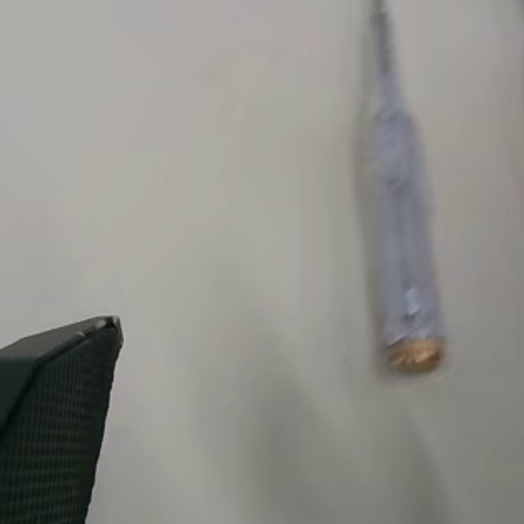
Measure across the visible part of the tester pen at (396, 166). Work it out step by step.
True size ≈ 1.8 cm
Endpoints: (357, 171), (424, 163)
Size in pixels = √((424 − 357)² + (171 − 163)²) = 67 px
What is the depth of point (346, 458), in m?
0.14
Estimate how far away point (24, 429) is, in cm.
6.7
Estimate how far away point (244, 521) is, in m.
0.14
